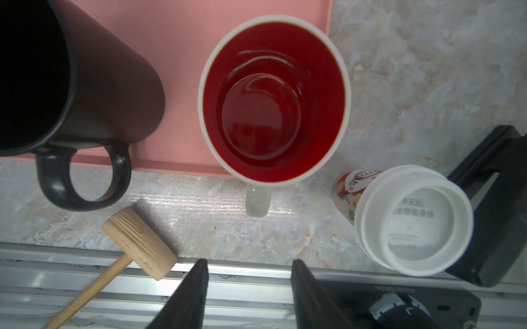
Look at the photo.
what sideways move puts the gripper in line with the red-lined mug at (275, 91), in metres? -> 0.026 m to the right
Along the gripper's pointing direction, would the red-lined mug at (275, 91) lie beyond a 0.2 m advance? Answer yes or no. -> no
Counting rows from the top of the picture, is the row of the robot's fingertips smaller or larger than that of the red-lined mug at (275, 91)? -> larger
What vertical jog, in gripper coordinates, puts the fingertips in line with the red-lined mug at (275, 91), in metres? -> 0.066 m up
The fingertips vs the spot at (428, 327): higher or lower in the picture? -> higher
